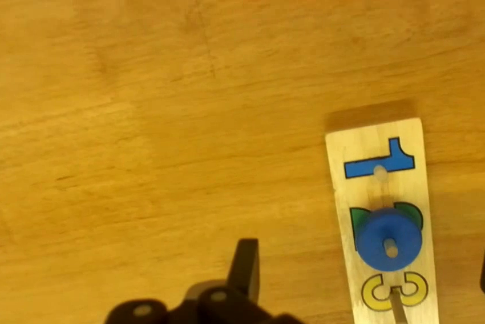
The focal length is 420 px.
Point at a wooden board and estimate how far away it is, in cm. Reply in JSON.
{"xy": [367, 192], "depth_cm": 24.8}
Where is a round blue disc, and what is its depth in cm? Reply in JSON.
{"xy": [390, 224], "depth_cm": 24.3}
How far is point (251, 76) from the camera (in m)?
0.237
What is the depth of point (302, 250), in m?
0.270
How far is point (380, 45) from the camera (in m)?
0.227
